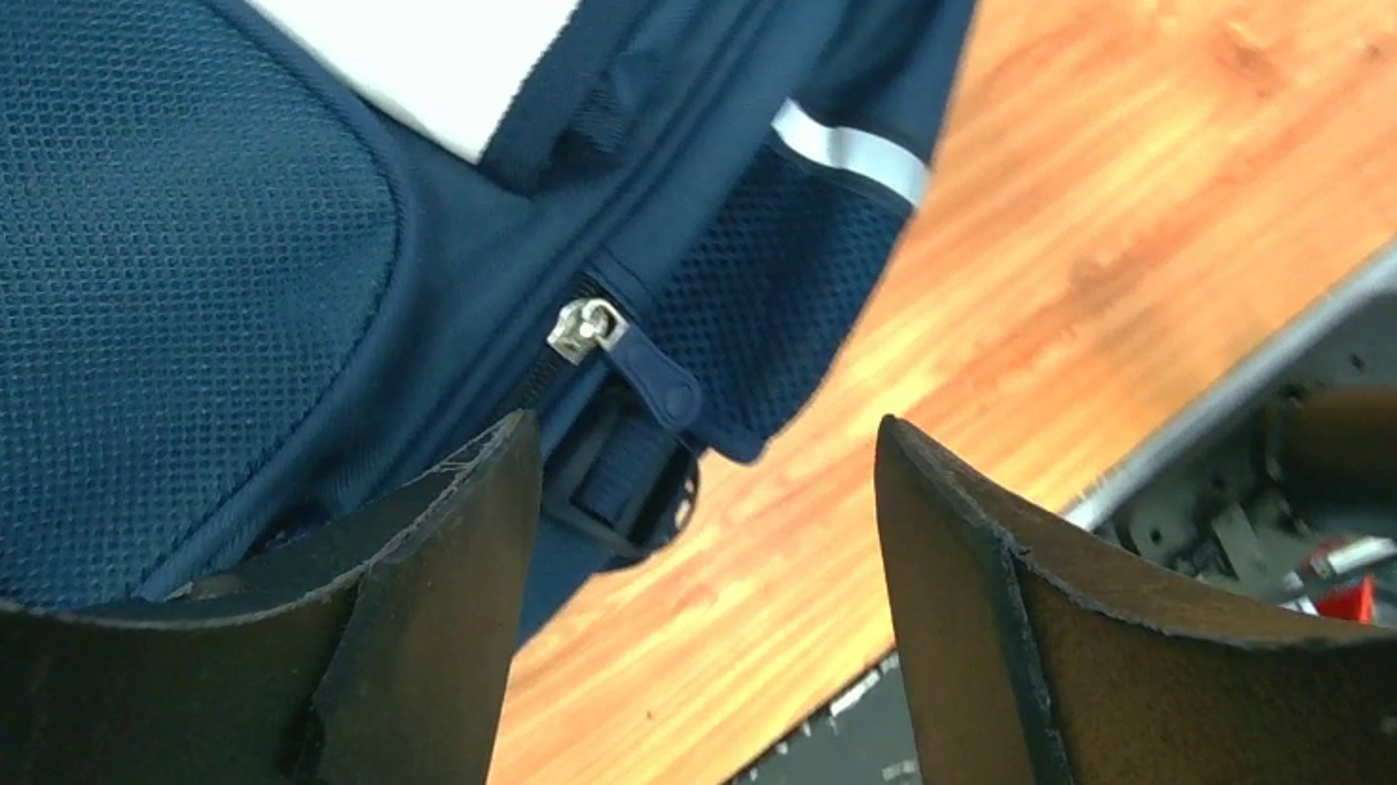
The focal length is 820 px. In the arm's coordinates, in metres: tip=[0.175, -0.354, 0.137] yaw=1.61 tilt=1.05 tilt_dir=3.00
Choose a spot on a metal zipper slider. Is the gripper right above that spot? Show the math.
Metal zipper slider: pixel (590, 325)
Going straight down, the gripper lands at: (657, 436)
Offset right in the picture: about -0.017 m
Offset up in the picture: about 0.022 m
Picture right, in the arm's axes = (cos(yaw), sin(yaw)) = (cos(1.61), sin(1.61)) = (-0.039, 0.999)
Picture up, in the arm's axes = (-sin(yaw), cos(yaw)) = (-0.999, -0.039)
Move = offset right * picture right + offset up * picture up = -0.017 * (-0.039, 0.999) + 0.022 * (-0.999, -0.039) = (-0.021, -0.018) m
Goal = tip + move = (0.175, -0.354) + (-0.021, -0.018) = (0.154, -0.372) m
Distance to move = sqrt((-0.021)^2 + (-0.018)^2) = 0.028 m
Lined up (within 0.02 m)? 0.028 >= 0.02, so no
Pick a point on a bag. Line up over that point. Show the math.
Bag: pixel (395, 158)
Going straight down, the gripper lands at: (657, 436)
Offset right in the picture: about -0.056 m
Offset up in the picture: about 0.046 m
Picture right, in the arm's axes = (cos(yaw), sin(yaw)) = (cos(1.61), sin(1.61)) = (-0.039, 0.999)
Picture up, in the arm's axes = (-sin(yaw), cos(yaw)) = (-0.999, -0.039)
Move = offset right * picture right + offset up * picture up = -0.056 * (-0.039, 0.999) + 0.046 * (-0.999, -0.039) = (-0.044, -0.058) m
Goal = tip + move = (0.175, -0.354) + (-0.044, -0.058) = (0.131, -0.412) m
Distance to move = sqrt((-0.044)^2 + (-0.058)^2) = 0.073 m
Lined up to begin with (within 0.02 m)? 0.073 >= 0.02, so no
